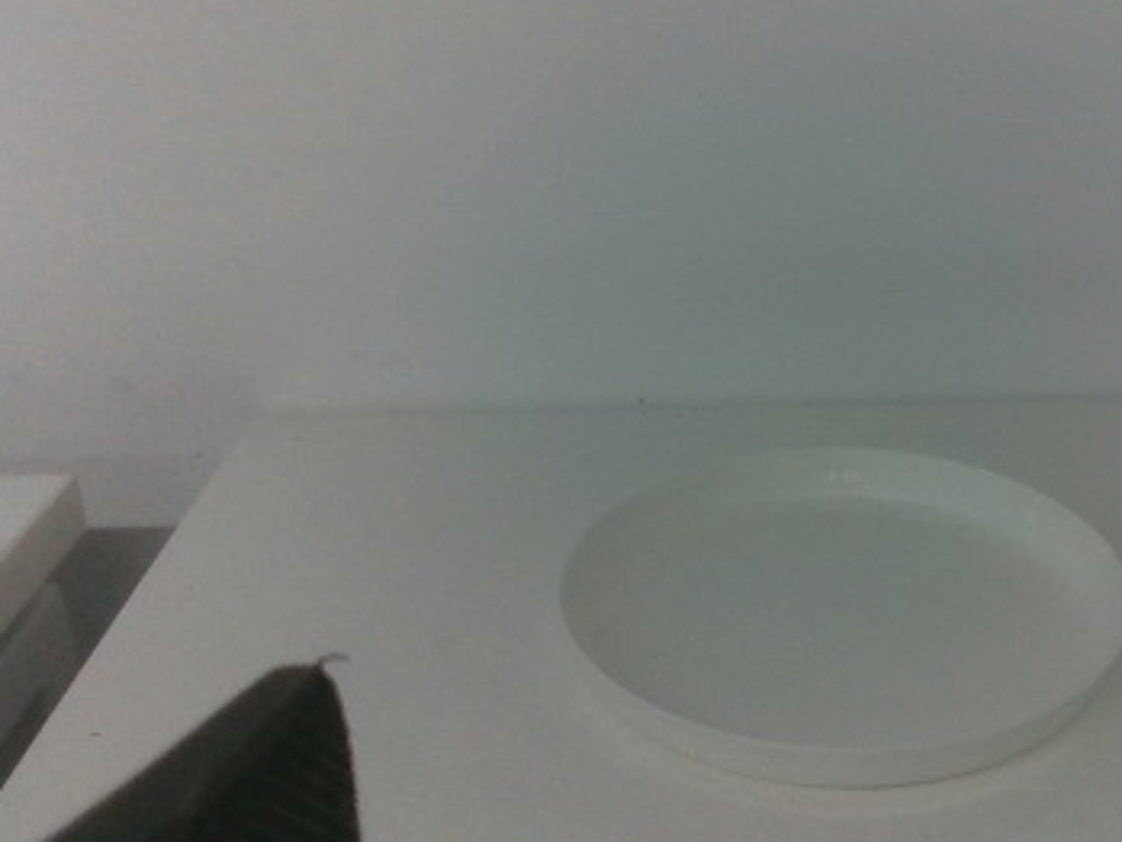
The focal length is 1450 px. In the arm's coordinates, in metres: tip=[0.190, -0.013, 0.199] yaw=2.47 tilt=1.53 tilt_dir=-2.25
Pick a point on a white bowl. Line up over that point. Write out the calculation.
White bowl: pixel (843, 609)
Where the gripper would land: below the image
Error right in the image ≈ 0.030 m
Error up in the image ≈ 0.314 m
Image right, in the arm's axes = (cos(yaw), sin(yaw)) = (cos(2.47), sin(2.47)) = (-0.783, 0.622)
Image up, in the arm's axes = (-sin(yaw), cos(yaw)) = (-0.622, -0.783)
Move = error right * image right + error up * image up = 0.030 * (-0.783, 0.622) + 0.314 * (-0.622, -0.783) = (-0.219, -0.227) m
Target = tip + move = (0.190, -0.013) + (-0.219, -0.227) = (-0.029, -0.240) m
Distance to move = sqrt((-0.219)^2 + (-0.227)^2) = 0.315 m
Lined up before moving (within 0.02 m)? 0.315 >= 0.02, so no
